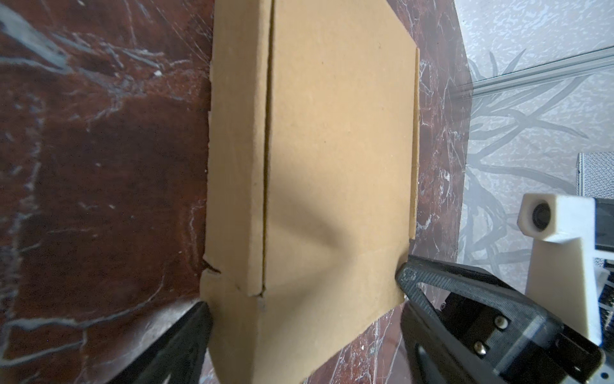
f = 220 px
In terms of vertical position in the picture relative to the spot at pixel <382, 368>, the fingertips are further up.
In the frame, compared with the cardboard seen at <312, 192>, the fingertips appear lower.
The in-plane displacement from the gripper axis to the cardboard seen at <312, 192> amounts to 0.4 cm right and 4.3 cm up.
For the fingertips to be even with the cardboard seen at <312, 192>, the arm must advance 2.7 cm.
